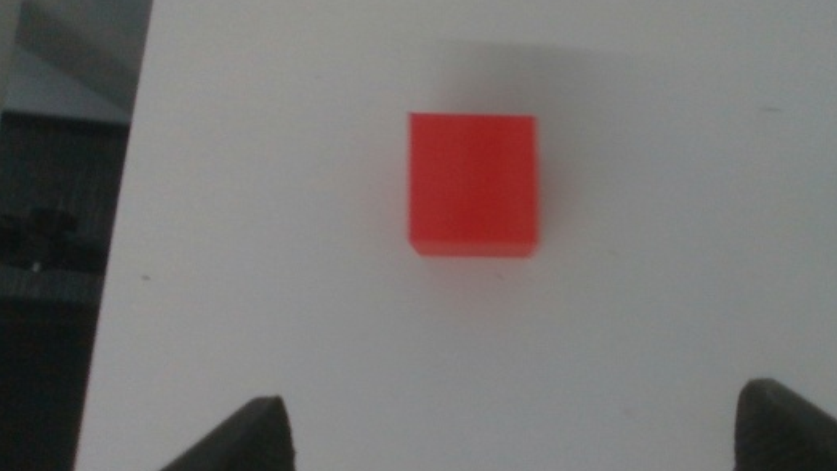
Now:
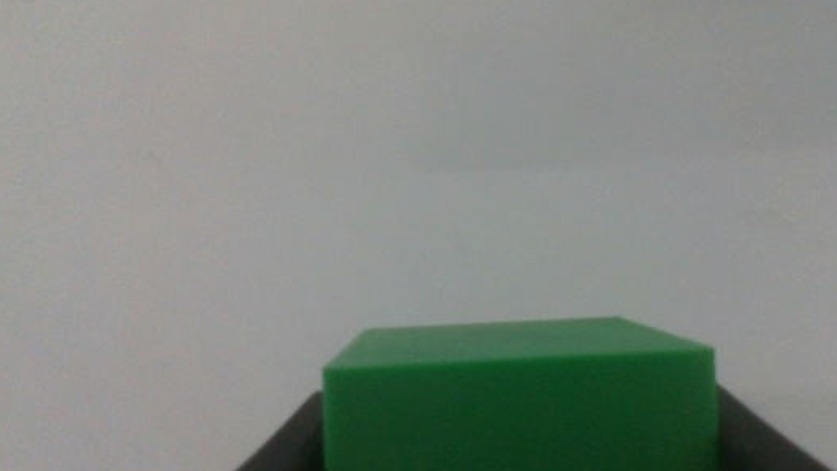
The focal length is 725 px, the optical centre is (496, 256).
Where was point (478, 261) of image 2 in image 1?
out of view
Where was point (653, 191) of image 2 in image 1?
out of view
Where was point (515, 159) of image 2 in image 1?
out of view
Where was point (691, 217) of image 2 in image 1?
out of view
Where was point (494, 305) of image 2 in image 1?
out of view
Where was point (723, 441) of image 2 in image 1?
on the gripper
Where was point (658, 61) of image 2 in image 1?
out of view
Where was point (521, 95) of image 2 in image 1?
out of view
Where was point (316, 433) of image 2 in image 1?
on the gripper
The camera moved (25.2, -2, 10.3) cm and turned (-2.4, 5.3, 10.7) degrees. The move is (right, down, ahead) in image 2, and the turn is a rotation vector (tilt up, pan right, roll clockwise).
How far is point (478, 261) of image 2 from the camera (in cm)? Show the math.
Same point in image 1: out of view, so can't triangulate
Estimated depth ≈ 25.4 cm
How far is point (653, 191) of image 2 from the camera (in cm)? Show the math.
Same point in image 1: out of view, so can't triangulate
Estimated depth ≈ 26.2 cm
